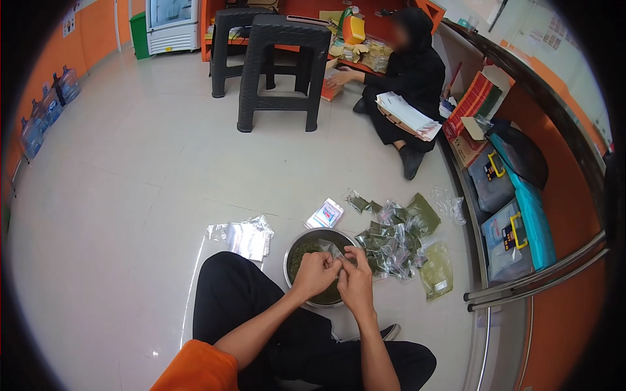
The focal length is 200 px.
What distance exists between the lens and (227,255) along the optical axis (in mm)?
408

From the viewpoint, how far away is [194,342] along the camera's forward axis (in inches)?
9.63

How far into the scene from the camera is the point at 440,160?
1.055 meters

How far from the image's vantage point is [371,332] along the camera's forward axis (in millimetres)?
325

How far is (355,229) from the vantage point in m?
0.680

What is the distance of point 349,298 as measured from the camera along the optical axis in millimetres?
360

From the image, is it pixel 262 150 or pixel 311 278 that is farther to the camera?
pixel 262 150

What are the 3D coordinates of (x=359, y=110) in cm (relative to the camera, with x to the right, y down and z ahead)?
(25.4, -50.8, 100.8)

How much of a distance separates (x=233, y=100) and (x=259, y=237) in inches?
28.40

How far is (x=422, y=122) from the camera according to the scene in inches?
33.83

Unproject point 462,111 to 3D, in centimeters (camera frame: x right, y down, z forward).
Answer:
(98.7, -60.5, 95.4)

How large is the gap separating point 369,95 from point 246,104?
23.95 inches

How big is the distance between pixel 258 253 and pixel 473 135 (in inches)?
42.85

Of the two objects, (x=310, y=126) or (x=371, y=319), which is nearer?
(x=371, y=319)

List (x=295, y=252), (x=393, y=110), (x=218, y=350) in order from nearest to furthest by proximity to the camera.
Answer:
(x=218, y=350)
(x=295, y=252)
(x=393, y=110)

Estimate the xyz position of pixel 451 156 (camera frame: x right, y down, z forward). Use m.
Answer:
(0.829, -0.278, 0.979)

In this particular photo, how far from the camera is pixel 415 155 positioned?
0.833 m

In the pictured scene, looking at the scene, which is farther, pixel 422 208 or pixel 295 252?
pixel 422 208

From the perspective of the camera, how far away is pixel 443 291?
2.043 ft

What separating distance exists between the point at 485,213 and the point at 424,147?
472mm

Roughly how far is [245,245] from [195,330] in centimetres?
29.6

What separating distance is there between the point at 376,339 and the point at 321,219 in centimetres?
41.5

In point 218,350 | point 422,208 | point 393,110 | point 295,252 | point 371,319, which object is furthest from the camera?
point 393,110
